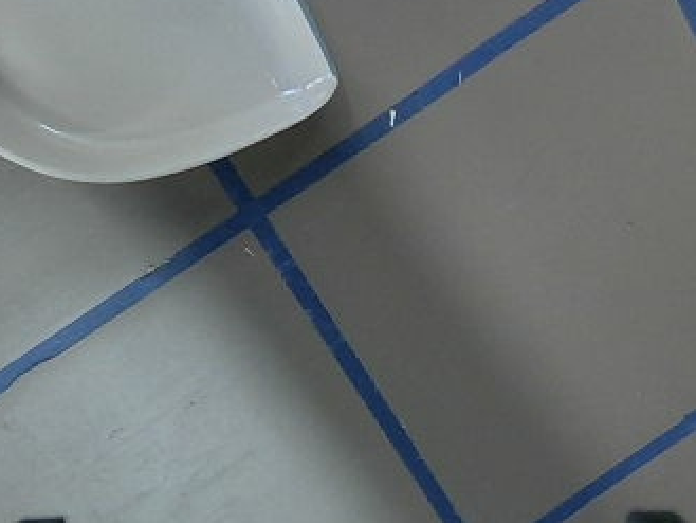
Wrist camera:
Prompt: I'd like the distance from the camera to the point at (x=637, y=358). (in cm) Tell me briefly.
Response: About 54.5 cm from the camera.

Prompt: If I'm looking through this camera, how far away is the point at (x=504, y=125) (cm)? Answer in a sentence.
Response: It's 50.1 cm away.

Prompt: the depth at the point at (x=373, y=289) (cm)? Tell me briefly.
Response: Roughly 50.3 cm.

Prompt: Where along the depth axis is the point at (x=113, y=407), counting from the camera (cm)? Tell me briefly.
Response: 48.5 cm or so.

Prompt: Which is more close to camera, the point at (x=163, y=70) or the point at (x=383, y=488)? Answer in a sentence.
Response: It looks like the point at (x=163, y=70) is nearer.

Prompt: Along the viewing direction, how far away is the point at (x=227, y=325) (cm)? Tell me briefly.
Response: 49.0 cm.

